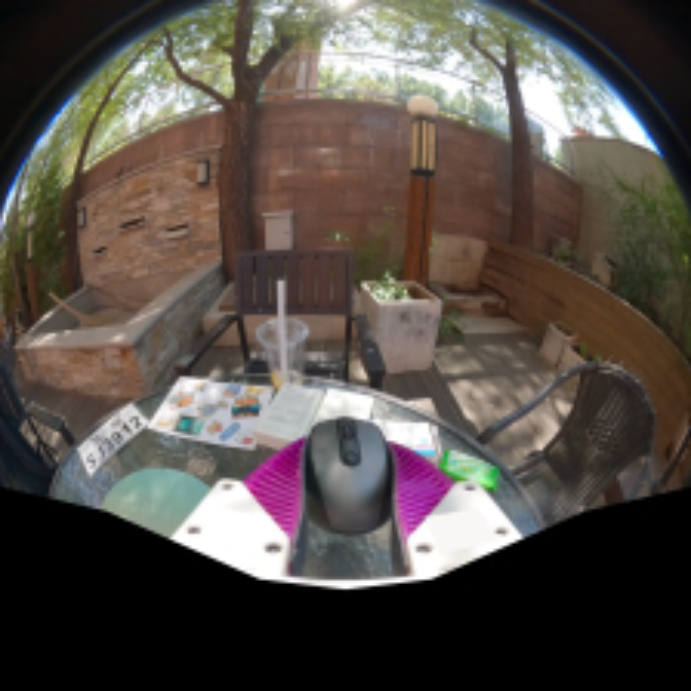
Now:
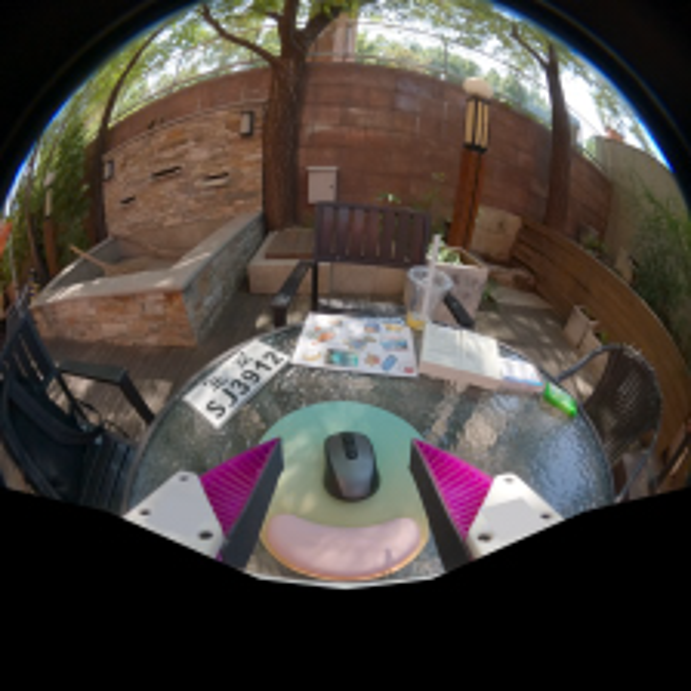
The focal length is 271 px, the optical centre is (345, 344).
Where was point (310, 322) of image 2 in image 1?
[177, 386]
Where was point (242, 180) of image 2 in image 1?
[201, 230]
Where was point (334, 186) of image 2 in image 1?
[290, 232]
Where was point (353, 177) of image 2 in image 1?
[309, 220]
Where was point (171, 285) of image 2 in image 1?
[123, 341]
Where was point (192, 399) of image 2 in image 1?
[82, 450]
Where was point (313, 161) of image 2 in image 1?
[268, 207]
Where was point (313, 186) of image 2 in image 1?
[269, 233]
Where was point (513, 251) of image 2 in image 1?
[481, 277]
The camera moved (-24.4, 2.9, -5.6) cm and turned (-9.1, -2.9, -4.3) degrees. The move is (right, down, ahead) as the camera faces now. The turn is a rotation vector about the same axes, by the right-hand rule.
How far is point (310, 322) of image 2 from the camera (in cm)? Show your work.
Match in image 1: (177, 386)
Lens distortion: too large to triangulate
Depth ≈ 54.1 cm
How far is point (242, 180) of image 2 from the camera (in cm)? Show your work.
Match in image 1: (201, 230)
Lens distortion: too large to triangulate
Depth ≈ 247.1 cm
